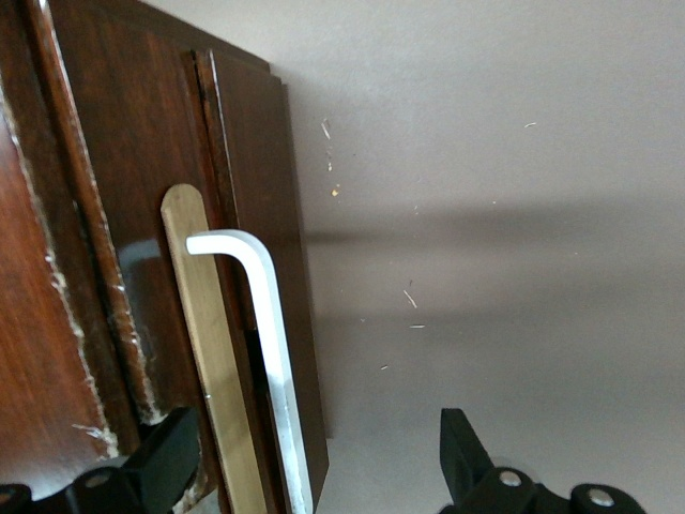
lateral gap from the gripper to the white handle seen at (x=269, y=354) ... 0.9 in to the left.
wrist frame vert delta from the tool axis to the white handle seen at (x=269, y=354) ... 0.9 in up.
